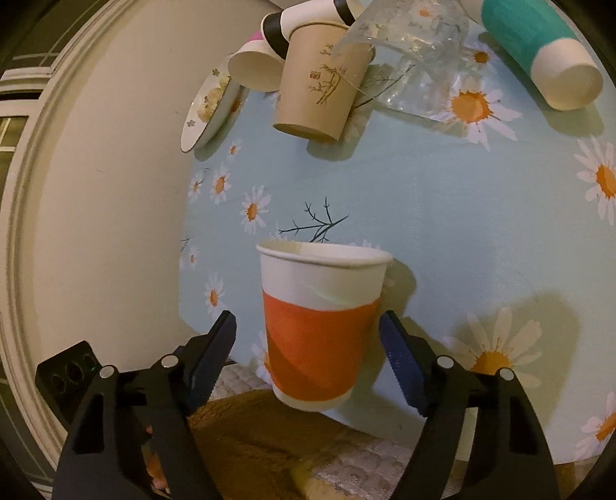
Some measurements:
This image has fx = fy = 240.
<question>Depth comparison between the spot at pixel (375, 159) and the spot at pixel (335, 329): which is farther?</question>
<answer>spot at pixel (375, 159)</answer>
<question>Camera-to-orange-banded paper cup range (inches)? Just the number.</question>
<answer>3.9</answer>
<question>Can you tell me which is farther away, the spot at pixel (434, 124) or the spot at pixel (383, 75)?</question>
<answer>spot at pixel (383, 75)</answer>
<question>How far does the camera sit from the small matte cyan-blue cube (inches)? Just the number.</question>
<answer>No small matte cyan-blue cube in this image.</answer>
